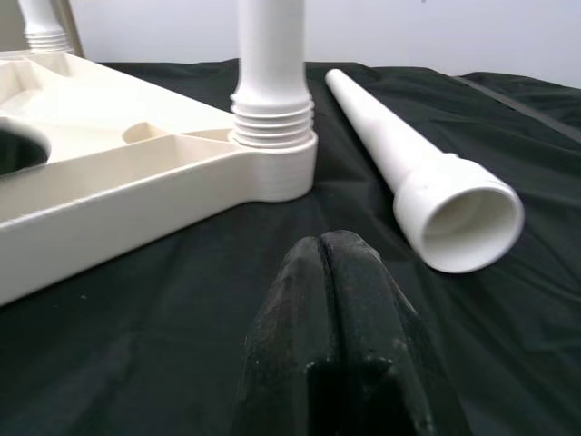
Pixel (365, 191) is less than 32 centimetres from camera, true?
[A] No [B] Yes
B
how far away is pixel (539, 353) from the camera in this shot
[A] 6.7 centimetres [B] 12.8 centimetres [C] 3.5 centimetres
B
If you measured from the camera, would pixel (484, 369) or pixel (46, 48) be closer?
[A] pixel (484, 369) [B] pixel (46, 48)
A
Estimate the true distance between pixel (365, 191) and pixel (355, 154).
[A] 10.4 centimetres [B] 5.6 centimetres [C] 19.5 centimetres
B
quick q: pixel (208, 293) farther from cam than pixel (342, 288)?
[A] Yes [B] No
A
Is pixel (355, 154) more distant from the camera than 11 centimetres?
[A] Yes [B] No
A
